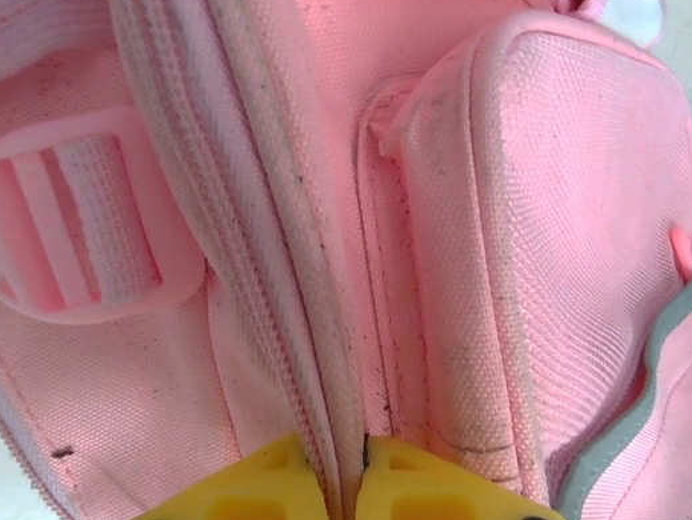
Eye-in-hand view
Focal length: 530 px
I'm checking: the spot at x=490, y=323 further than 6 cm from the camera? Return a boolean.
True
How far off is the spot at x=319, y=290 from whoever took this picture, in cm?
~7.6 cm.
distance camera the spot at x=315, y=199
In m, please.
~0.075 m.
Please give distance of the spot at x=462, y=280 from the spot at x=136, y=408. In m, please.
~0.077 m.
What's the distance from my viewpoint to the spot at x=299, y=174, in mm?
~74 mm.
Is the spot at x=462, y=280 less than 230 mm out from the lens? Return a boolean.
True
